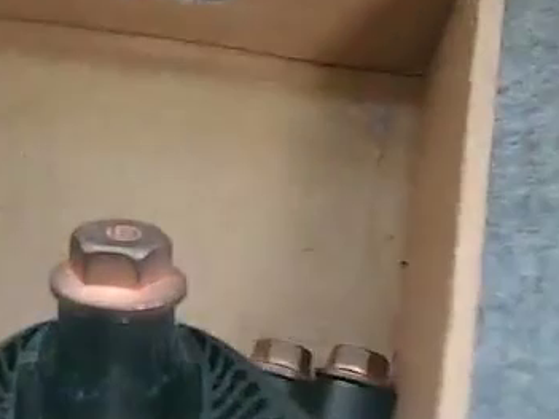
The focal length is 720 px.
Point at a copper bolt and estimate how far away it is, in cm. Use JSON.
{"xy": [351, 364], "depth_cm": 18.7}
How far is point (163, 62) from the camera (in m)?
0.258
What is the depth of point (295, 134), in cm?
23.8
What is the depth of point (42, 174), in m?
0.247
